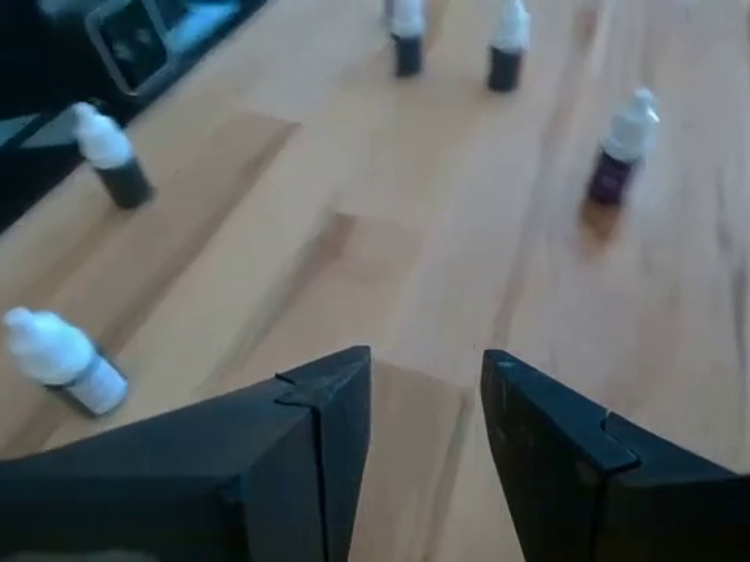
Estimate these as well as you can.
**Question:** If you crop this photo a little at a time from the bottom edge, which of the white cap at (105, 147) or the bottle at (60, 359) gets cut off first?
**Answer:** the bottle

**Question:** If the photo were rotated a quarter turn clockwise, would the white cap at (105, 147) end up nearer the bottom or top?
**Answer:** top

